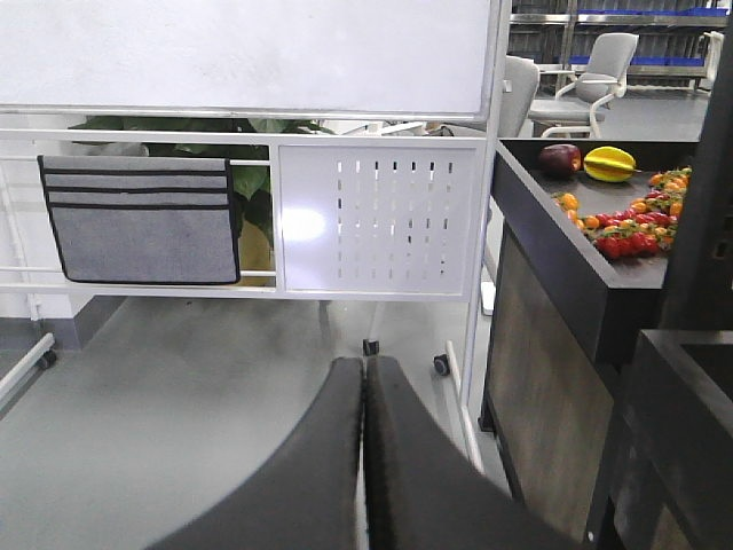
the spot at (x=65, y=96) z distance from camera: 45.8 in.
the spot at (x=289, y=527)–the spot at (x=65, y=96) distance: 51.3 in.
closest between the spot at (x=326, y=262) and the spot at (x=553, y=313): The spot at (x=553, y=313).
estimated depth of the spot at (x=289, y=527): 2.4 in.
more distant: the spot at (x=246, y=173) or the spot at (x=308, y=99): The spot at (x=246, y=173).
the spot at (x=384, y=76) camera distance: 44.8 in.
